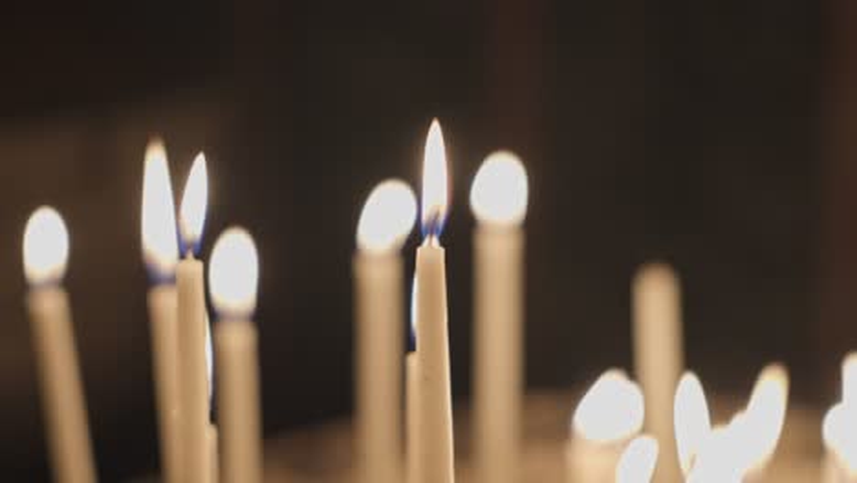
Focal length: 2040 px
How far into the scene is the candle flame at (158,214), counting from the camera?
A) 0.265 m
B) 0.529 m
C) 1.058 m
B

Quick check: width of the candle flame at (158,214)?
0.008 m.

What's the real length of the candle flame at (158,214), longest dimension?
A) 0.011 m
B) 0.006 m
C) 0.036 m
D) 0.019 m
C

